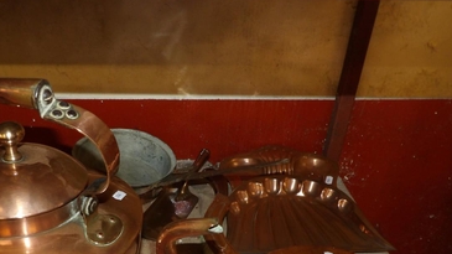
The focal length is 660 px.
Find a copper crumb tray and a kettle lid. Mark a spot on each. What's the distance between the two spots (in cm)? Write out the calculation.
Copper crumb tray: pixel (294, 216), depth: about 92.2 cm
Kettle lid: pixel (13, 180), depth: about 62.4 cm
Gap across the image: about 32.4 cm
Depth gap = 92.2 - 62.4 = 29.8 cm
Distance = sqrt(gap across the image^2 + depth gap^2) = sqrt(32.4^2 + 29.8^2) = 44.0 cm
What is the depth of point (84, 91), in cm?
97.9
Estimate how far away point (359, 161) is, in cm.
106.6
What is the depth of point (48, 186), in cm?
63.0
